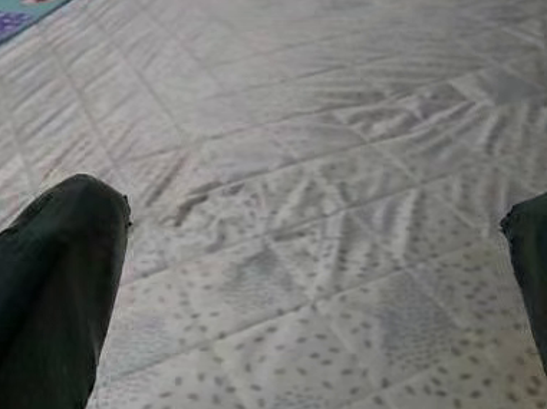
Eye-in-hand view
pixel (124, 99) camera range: 79.9 cm
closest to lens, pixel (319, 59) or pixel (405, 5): Pixel (319, 59)
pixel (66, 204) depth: 8.4 cm
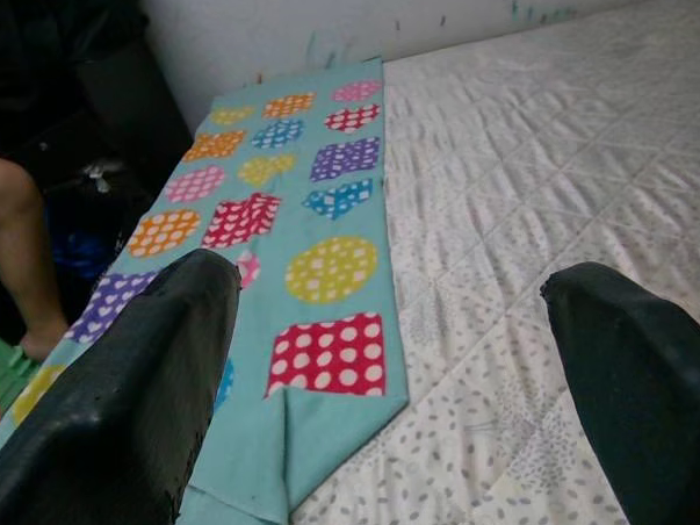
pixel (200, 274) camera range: 8.4 cm
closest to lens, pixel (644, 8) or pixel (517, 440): Pixel (517, 440)
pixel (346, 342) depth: 52.5 cm
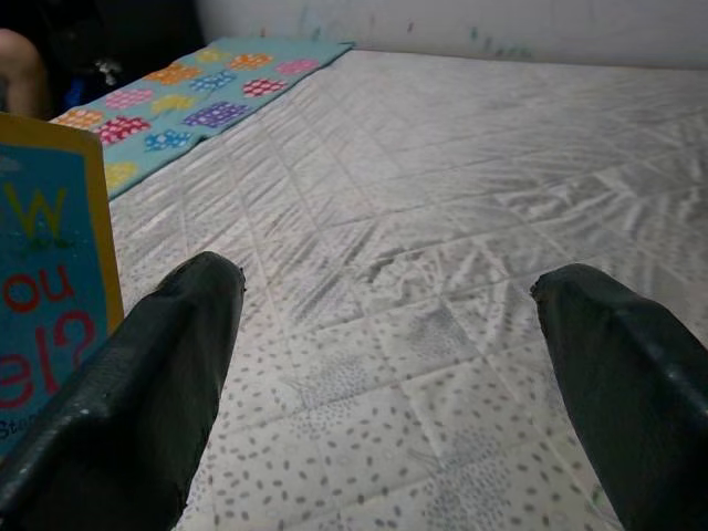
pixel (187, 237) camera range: 68.2 cm
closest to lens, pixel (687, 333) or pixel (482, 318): Pixel (687, 333)
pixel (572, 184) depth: 71.3 cm
